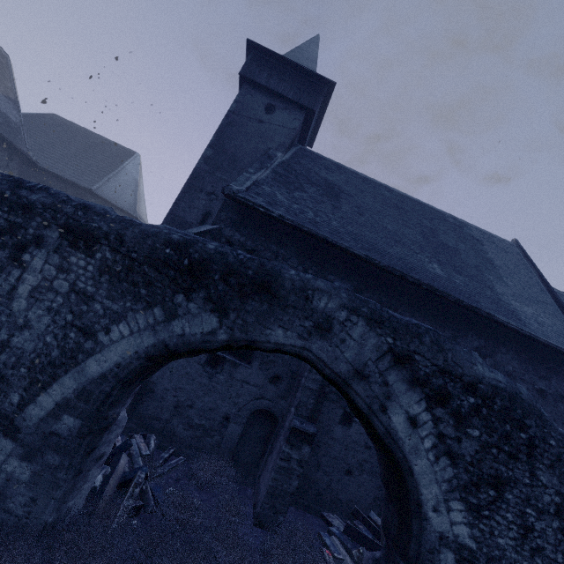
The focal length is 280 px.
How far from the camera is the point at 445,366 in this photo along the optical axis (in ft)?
13.5

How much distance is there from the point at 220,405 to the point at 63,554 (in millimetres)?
4497

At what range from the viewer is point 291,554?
519 centimetres

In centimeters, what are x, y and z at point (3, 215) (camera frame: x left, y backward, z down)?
(427, -433, -102)

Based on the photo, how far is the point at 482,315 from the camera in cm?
897

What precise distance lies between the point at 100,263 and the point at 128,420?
206 inches

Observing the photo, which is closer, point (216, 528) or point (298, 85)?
point (216, 528)

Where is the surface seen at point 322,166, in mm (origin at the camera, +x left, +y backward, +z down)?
(-1939, -13344, -5442)

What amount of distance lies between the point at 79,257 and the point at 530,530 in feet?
24.0

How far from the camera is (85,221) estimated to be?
436 cm

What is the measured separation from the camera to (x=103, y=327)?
4078 mm

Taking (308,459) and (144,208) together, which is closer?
(308,459)

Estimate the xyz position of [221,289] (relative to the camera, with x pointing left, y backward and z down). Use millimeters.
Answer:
(901, -4211, 112)

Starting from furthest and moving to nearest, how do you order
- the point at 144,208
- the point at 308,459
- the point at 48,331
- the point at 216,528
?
1. the point at 144,208
2. the point at 308,459
3. the point at 216,528
4. the point at 48,331

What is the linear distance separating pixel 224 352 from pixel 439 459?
5.96 m

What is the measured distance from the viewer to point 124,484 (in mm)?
5137

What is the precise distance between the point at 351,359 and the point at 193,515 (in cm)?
439

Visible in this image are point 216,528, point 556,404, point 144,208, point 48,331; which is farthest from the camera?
point 144,208

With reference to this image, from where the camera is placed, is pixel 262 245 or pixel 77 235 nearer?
pixel 77 235

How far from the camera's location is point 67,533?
12.0ft

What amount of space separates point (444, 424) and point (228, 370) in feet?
18.2

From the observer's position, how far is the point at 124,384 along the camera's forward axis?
13.3ft

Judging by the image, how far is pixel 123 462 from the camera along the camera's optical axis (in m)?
5.32
